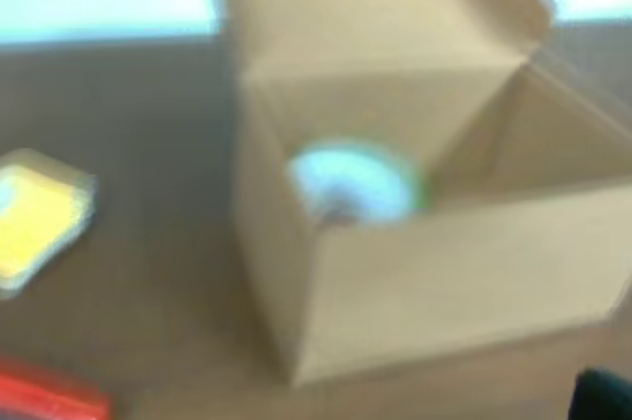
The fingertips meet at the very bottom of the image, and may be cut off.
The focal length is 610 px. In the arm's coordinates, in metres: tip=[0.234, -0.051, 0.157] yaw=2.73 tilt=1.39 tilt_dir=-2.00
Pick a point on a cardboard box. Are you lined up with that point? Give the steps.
Cardboard box: at (385, 10)
Going straight down, the gripper lands: below the picture
Offset right in the picture ≈ 0.075 m
Offset up in the picture ≈ 0.334 m
Picture right, in the arm's axes = (cos(yaw), sin(yaw)) = (cos(2.73), sin(2.73)) = (-0.916, 0.400)
Picture up, in the arm's axes = (-sin(yaw), cos(yaw)) = (-0.400, -0.916)
Move = offset right × picture right + offset up × picture up = 0.075 × (-0.916, 0.400) + 0.334 × (-0.400, -0.916) = (-0.202, -0.276) m
Goal = tip + move = (0.234, -0.051) + (-0.202, -0.276) = (0.032, -0.327) m
Distance to move = √((-0.202)² + (-0.276)²) = 0.342 m
Lined up (within 0.02 m)? 0.342 ≥ 0.02, so no
